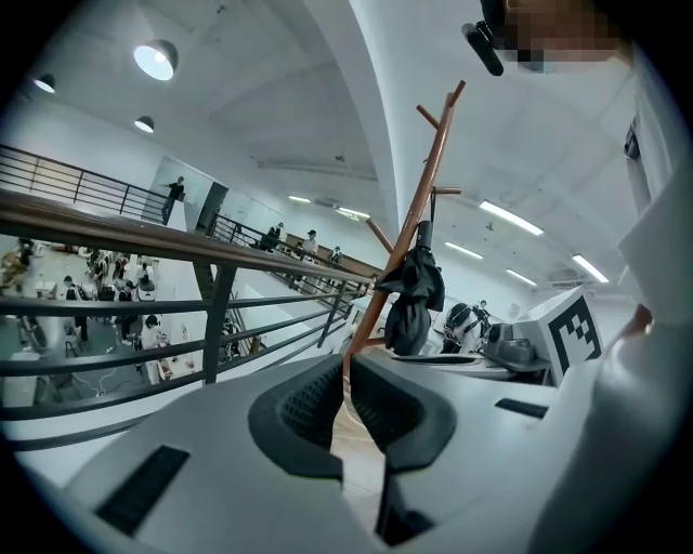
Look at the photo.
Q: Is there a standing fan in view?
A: No
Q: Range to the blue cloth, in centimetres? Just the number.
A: Not in frame
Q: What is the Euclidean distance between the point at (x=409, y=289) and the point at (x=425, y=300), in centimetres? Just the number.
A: 4.0
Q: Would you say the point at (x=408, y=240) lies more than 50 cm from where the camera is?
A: No
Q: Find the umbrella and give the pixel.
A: (x=409, y=303)
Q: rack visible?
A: Yes
